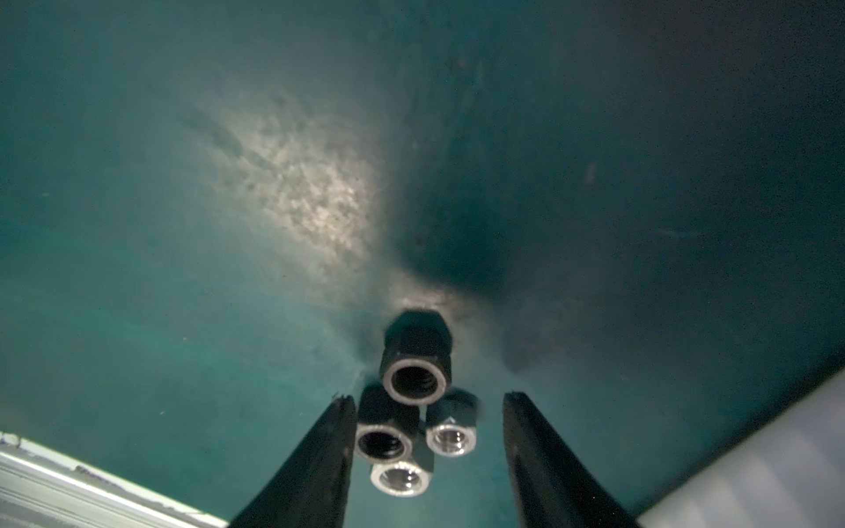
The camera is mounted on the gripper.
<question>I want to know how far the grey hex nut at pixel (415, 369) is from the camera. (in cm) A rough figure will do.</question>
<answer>The depth is 10 cm.</answer>
